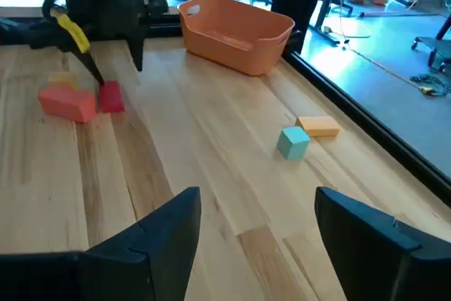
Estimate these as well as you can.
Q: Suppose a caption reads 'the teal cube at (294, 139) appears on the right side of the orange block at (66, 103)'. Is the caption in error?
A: no
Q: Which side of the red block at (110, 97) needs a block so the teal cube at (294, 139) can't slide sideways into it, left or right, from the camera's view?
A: right
